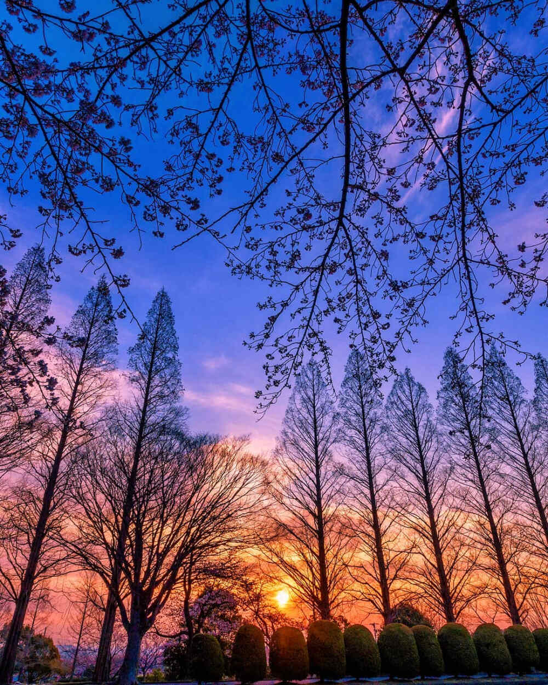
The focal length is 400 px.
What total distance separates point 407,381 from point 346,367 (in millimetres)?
2388

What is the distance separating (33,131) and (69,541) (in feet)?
33.1

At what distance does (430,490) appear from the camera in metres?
13.3

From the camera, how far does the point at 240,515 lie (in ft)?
35.2

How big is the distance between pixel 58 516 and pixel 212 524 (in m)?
4.36

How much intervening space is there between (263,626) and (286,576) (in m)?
2.64

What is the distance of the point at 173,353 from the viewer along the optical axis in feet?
46.3

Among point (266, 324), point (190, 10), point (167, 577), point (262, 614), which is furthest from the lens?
point (262, 614)

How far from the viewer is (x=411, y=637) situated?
9547mm

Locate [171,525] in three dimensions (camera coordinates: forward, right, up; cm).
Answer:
(962, -250, -444)

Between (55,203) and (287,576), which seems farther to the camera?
(287,576)

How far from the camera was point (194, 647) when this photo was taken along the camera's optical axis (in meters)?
9.78

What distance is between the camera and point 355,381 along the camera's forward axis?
50.0 ft

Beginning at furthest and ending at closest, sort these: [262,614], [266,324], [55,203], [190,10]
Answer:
[262,614] > [266,324] > [55,203] > [190,10]

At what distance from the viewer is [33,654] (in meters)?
19.4

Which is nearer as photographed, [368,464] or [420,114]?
[420,114]

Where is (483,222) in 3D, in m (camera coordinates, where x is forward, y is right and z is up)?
(3.34, 1.77, 1.01)

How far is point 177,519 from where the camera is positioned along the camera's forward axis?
968 cm

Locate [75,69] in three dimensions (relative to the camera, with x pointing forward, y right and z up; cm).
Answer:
(256, -129, 177)

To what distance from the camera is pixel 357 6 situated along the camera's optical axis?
8.20 feet

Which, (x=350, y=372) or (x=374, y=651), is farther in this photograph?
(x=350, y=372)

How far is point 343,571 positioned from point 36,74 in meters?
13.5

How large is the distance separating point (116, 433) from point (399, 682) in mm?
9436
